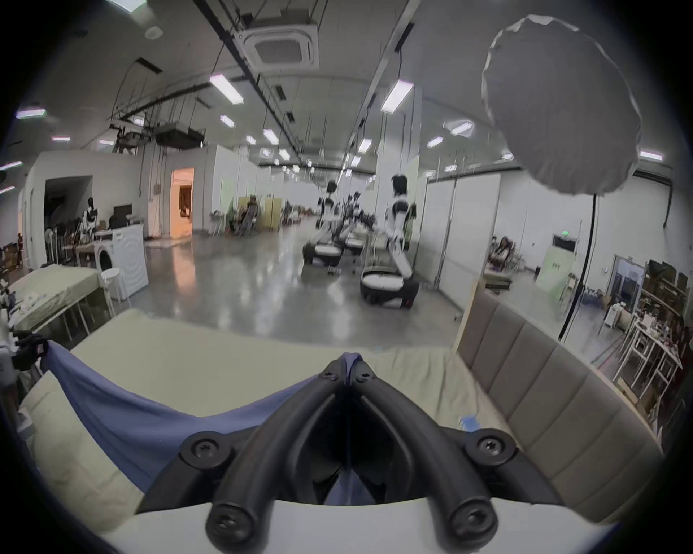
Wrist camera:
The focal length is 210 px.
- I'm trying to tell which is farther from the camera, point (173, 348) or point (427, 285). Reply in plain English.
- I'd go with point (427, 285).
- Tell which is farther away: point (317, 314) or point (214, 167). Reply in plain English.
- Point (214, 167) is the more distant one.
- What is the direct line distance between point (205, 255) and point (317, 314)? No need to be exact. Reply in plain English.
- Somewhere around 334 centimetres.
